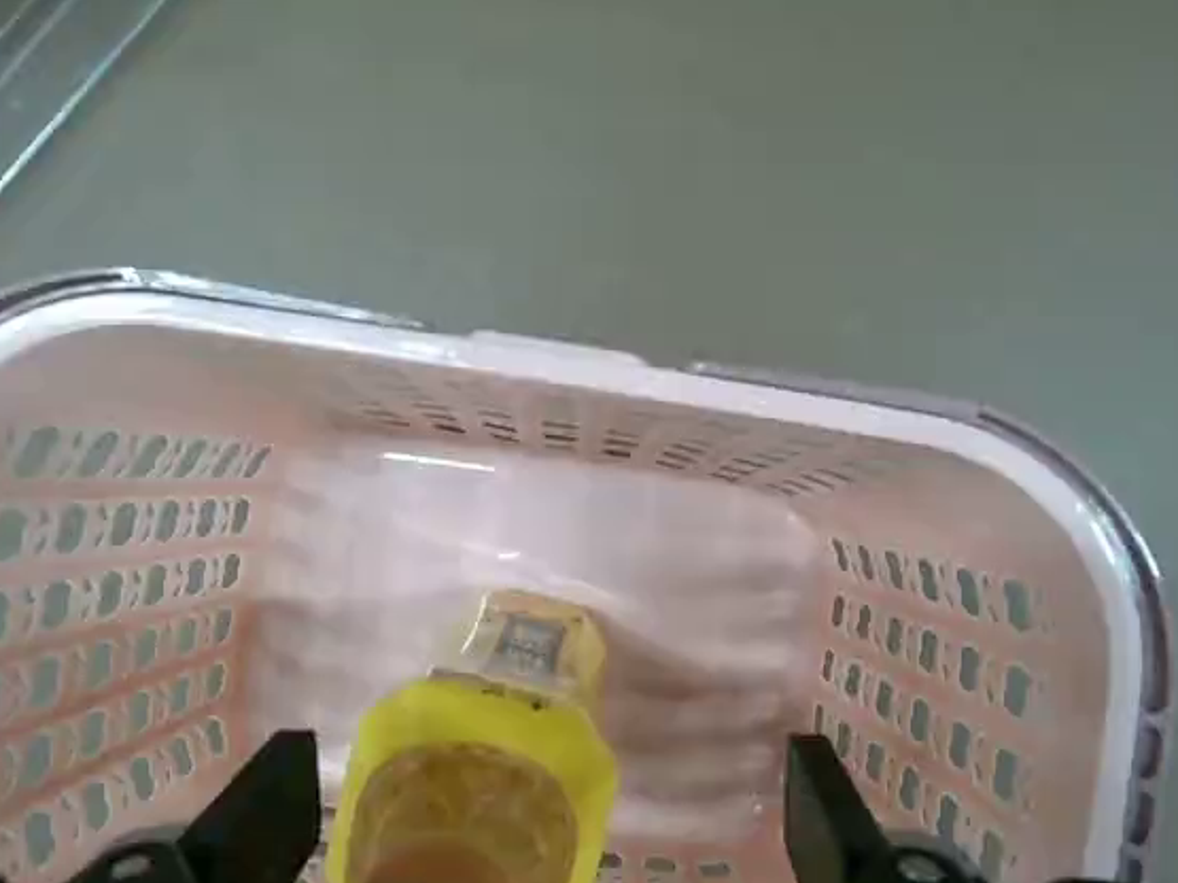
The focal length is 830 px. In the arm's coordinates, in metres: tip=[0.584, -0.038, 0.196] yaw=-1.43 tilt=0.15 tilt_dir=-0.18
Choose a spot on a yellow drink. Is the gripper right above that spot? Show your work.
Yellow drink: pixel (474, 811)
Spot straight below the gripper: (560, 698)
Offset right in the image ≈ -0.016 m
Offset up in the image ≈ -0.013 m
Image right, in the arm's axes = (cos(yaw), sin(yaw)) = (cos(-1.43), sin(-1.43)) = (0.140, -0.990)
Image up, in the arm's axes = (-sin(yaw), cos(yaw)) = (0.990, 0.140)
Move = offset right × image right + offset up × image up = -0.016 × (0.140, -0.990) + (-0.013) × (0.990, 0.140) = (-0.015, 0.014) m
Target = tip + move = (0.584, -0.038) + (-0.015, 0.014) = (0.569, -0.024) m
Length of the move = √((-0.015)² + 0.014²) = 0.021 m
Lined up (within 0.02 m)? 0.021 ≥ 0.02, so no
